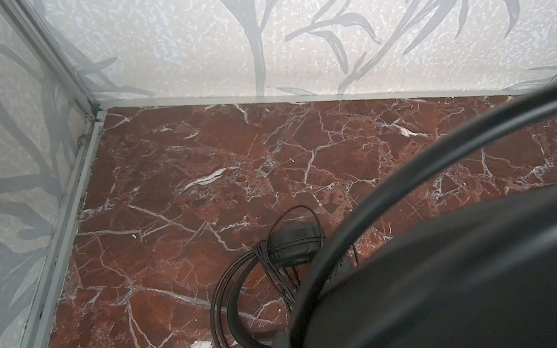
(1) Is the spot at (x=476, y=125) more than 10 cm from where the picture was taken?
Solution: No.
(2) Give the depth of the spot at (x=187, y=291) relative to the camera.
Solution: 48.6 cm.
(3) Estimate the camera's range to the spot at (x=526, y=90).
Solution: 75.3 cm.
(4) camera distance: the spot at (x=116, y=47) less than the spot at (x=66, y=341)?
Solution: No.
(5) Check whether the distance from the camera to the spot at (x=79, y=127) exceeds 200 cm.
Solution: No.
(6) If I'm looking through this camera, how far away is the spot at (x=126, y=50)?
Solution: 61.6 cm.
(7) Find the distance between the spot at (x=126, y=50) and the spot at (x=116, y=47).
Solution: 1.6 cm.
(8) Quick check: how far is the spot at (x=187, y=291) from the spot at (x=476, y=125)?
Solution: 50.6 cm.
